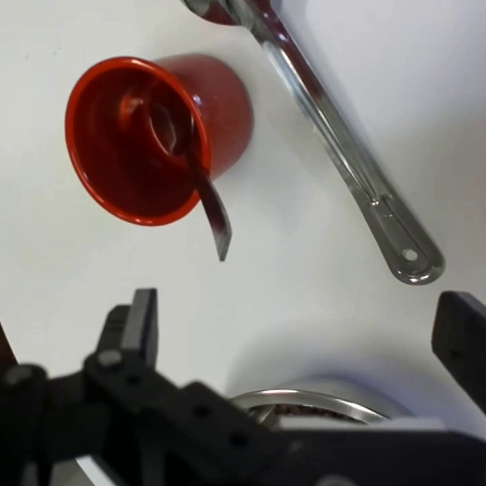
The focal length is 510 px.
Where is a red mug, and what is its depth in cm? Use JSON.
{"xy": [147, 104], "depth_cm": 33.5}
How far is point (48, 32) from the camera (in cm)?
36.3
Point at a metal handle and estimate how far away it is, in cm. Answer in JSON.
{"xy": [415, 260], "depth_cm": 30.5}
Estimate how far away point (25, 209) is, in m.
0.451
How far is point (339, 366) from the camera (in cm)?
37.0
